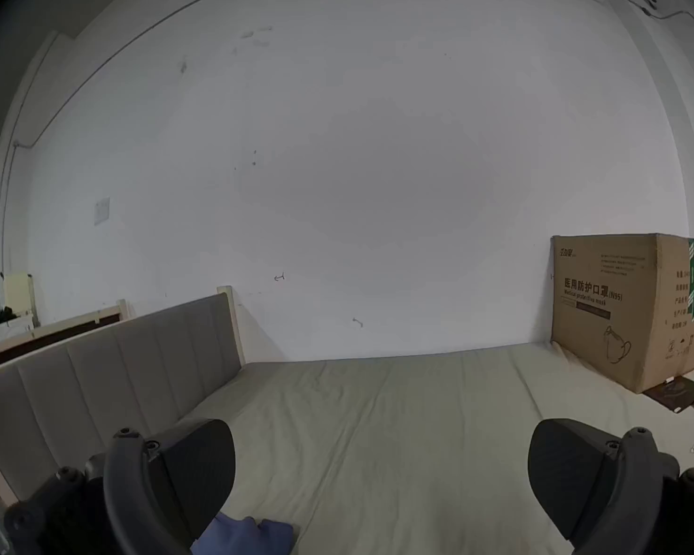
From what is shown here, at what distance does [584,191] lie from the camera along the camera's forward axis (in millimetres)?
920

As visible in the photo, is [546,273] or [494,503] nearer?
[494,503]

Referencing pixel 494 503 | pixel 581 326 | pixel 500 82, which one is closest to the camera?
pixel 494 503

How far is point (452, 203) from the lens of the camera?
40.97 inches

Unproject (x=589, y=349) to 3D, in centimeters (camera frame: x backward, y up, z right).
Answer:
(-70.0, -26.1, 91.7)

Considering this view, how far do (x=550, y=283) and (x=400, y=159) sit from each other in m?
0.896

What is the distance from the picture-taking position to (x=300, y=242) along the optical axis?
1149 mm

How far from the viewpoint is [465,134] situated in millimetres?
1000

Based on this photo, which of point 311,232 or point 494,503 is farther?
point 311,232

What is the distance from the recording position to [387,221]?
1088 millimetres

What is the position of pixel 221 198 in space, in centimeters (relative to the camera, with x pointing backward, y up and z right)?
(-118.7, 38.4, -61.3)

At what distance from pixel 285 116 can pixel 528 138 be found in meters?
1.139

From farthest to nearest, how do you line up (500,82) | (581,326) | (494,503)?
(500,82) > (581,326) > (494,503)

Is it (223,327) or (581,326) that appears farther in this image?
(223,327)

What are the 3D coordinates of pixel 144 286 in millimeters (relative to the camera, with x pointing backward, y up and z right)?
(-1305, -26, -1200)

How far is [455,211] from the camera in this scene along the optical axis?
104.2cm

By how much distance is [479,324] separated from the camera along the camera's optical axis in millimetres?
1064

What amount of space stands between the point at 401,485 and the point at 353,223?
3.111 ft

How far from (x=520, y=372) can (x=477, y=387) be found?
7.72 inches

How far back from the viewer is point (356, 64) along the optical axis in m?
1.036

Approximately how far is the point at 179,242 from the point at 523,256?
168.1 cm

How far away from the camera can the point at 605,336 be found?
24.17 inches

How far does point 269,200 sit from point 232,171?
26.3 centimetres
